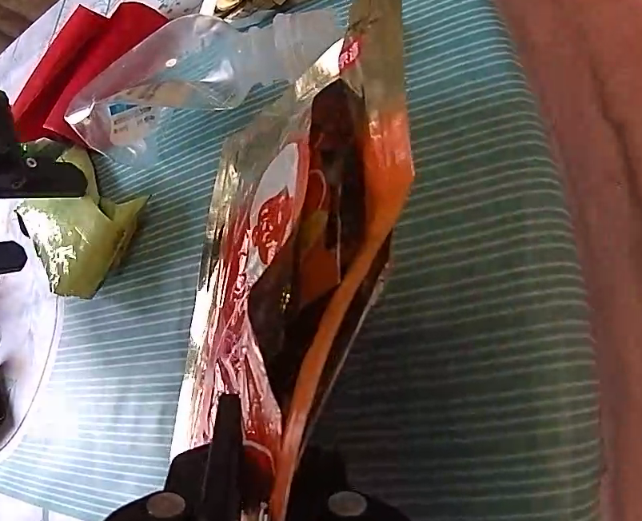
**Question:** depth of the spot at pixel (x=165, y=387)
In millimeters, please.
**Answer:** 187 millimeters

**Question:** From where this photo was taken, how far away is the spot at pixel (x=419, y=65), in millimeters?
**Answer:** 177 millimeters

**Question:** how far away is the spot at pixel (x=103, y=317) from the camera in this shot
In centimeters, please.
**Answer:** 21.8 centimeters

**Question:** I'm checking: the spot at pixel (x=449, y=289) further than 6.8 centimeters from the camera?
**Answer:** yes

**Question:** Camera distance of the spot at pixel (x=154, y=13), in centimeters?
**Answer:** 24.9 centimeters

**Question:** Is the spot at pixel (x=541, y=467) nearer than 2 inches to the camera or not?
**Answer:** no

